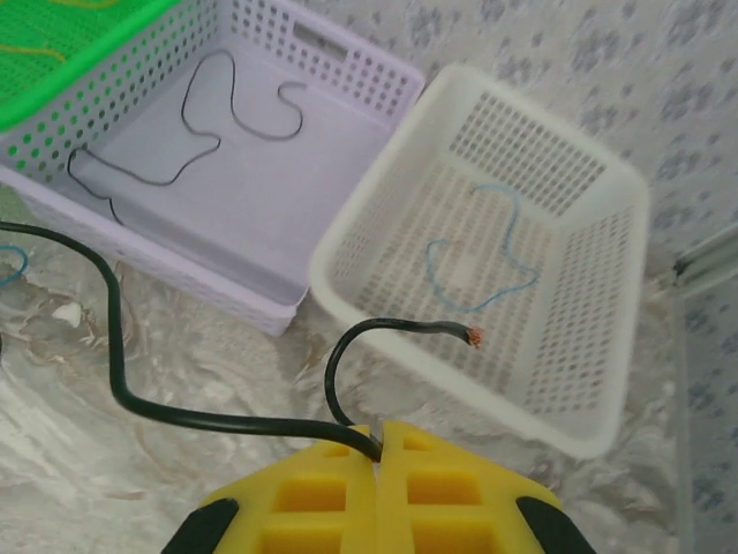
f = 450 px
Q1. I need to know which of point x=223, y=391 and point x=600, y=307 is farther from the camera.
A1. My answer is point x=600, y=307.

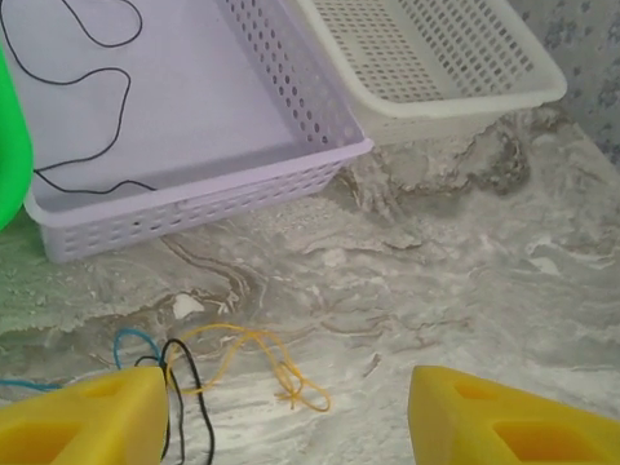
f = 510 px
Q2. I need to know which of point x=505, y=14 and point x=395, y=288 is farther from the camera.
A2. My answer is point x=505, y=14.

